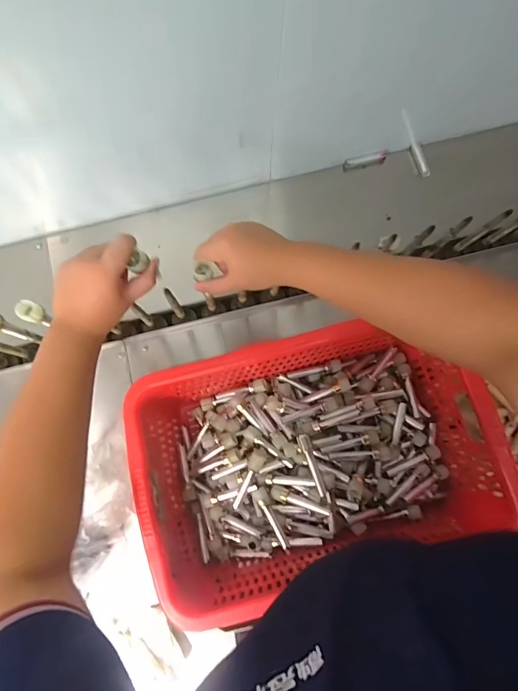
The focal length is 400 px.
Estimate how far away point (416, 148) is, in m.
0.688
